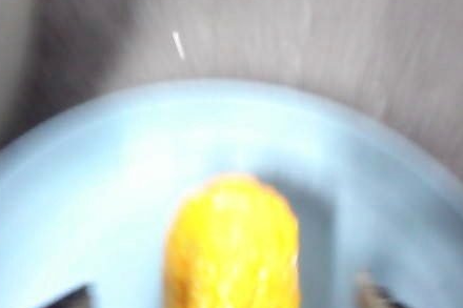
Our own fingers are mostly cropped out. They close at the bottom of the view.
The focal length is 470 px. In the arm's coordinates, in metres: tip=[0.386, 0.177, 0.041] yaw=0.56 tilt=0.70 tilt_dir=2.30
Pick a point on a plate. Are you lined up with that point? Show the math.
Plate: at (71, 209)
Going straight down, the gripper lands at: (228, 294)
Offset right in the picture ≈ -0.058 m
Offset up in the picture ≈ 0.033 m
Picture right, in the arm's axes = (cos(yaw), sin(yaw)) = (cos(0.56), sin(0.56)) = (0.847, 0.531)
Picture up, in the arm's axes = (-sin(yaw), cos(yaw)) = (-0.531, 0.847)
Move = offset right · picture right + offset up · picture up = -0.058 · (0.847, 0.531) + 0.033 · (-0.531, 0.847) = (-0.067, -0.003) m
Goal = tip + move = (0.386, 0.177) + (-0.067, -0.003) = (0.319, 0.174) m
Distance to move = √((-0.067)² + (-0.003)²) = 0.067 m
Lined up (within 0.02 m)? 0.067 ≥ 0.02, so no
